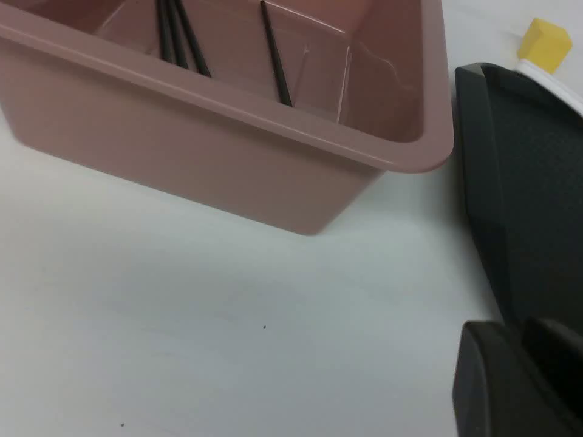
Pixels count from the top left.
Q1. Camera-to-spot at (443, 307) range, in millimeters?
A1. About 312 mm.

Q2. farther from camera: the bin @ (212, 139) than the spot at (504, 352)? Write 1 for yes and 0 for no.
A2. 1

Q3. Distance, the bin @ (212, 139) to the spot at (105, 48), in millimeters?
A3. 60 mm

Q4. distance from the spot at (504, 352) to the spot at (180, 392), in millimeters?
A4. Just about 167 mm.

Q5. From the camera, how far is the spot at (110, 323), in millimeters?
A5. 246 mm or so.

